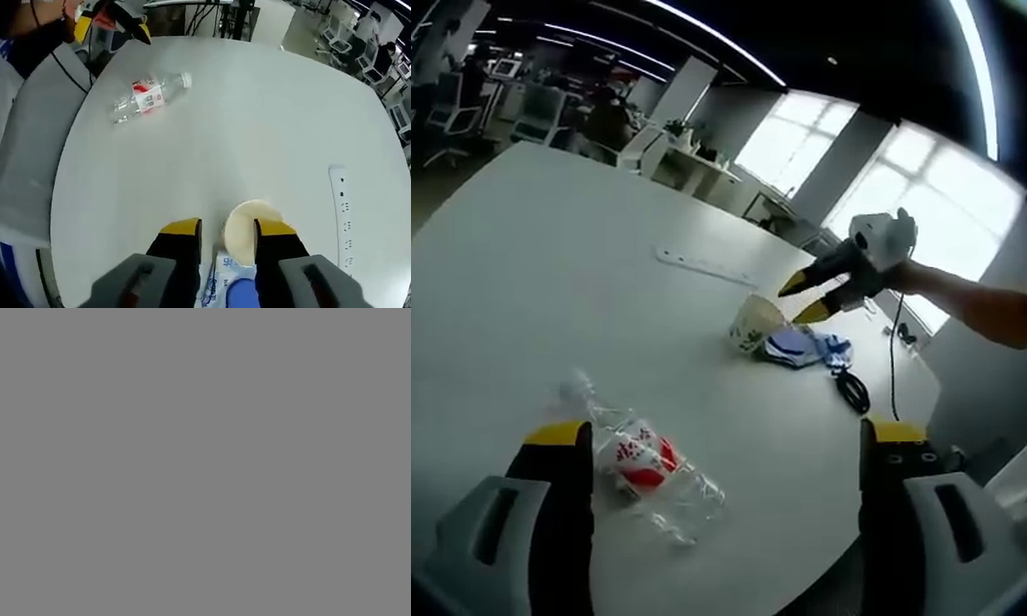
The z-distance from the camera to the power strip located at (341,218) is twenty-two centimetres.
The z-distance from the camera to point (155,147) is twenty-seven centimetres.
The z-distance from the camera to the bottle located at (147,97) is twenty-six centimetres.
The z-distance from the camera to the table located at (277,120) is thirty-one centimetres.
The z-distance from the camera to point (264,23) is one hundred thirty centimetres.
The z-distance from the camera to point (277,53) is forty-four centimetres.
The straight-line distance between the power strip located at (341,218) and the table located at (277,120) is twenty-five centimetres.
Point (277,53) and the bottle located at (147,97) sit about forty-six centimetres from each other.
